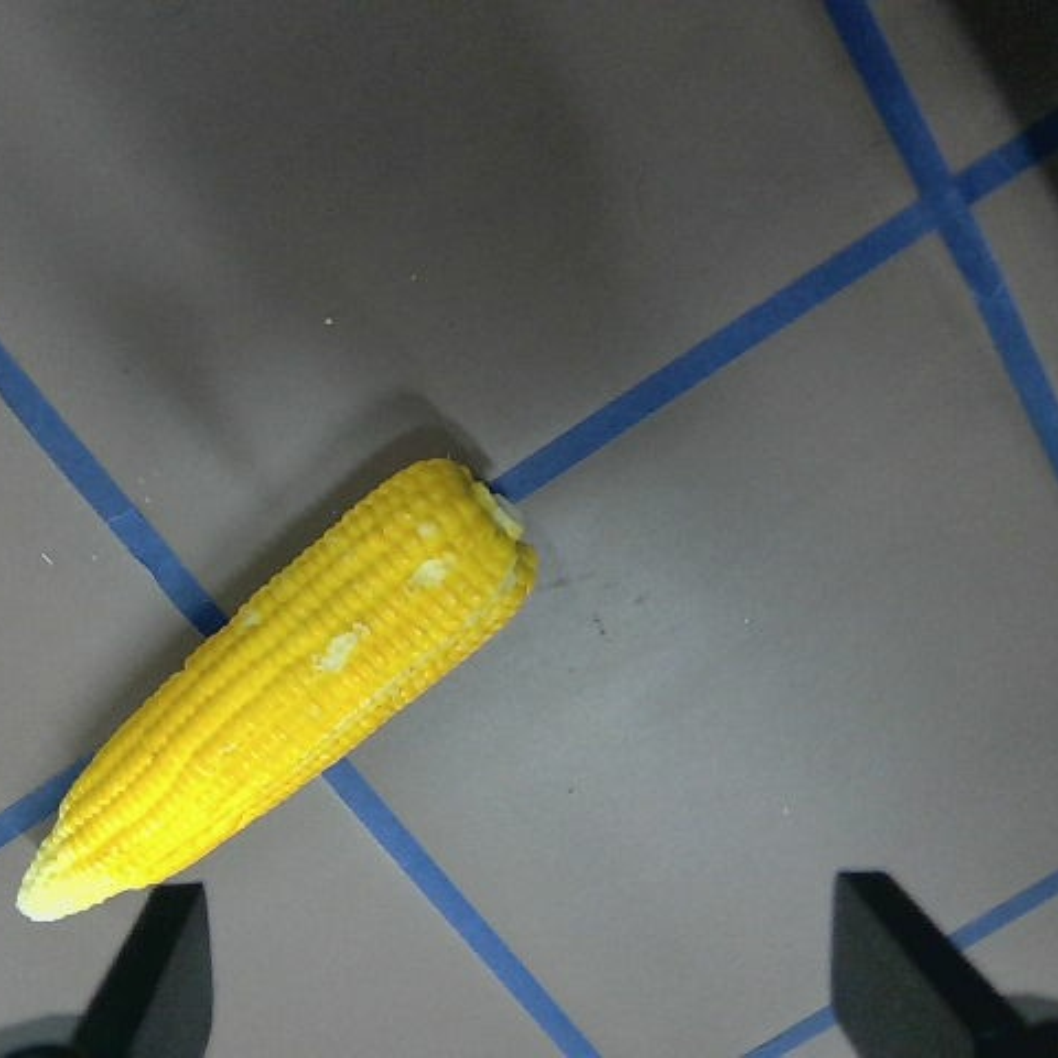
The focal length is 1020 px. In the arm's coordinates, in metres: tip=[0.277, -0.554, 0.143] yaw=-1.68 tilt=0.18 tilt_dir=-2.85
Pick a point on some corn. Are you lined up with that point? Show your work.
Corn: at (419, 574)
Going straight down, the gripper lands at: (453, 643)
Gap right in the picture ≈ -0.009 m
Gap up in the picture ≈ 0.019 m
Picture right, in the arm's axes = (cos(yaw), sin(yaw)) = (cos(-1.68), sin(-1.68)) = (-0.109, -0.994)
Picture up, in the arm's axes = (-sin(yaw), cos(yaw)) = (0.994, -0.109)
Move = gap right × picture right + gap up × picture up = -0.009 × (-0.109, -0.994) + 0.019 × (0.994, -0.109) = (0.020, 0.007) m
Target = tip + move = (0.277, -0.554) + (0.020, 0.007) = (0.297, -0.547) m
Distance to move = √(0.020² + 0.007²) = 0.021 m
Lined up (within 0.02 m)? 0.021 ≥ 0.02, so no
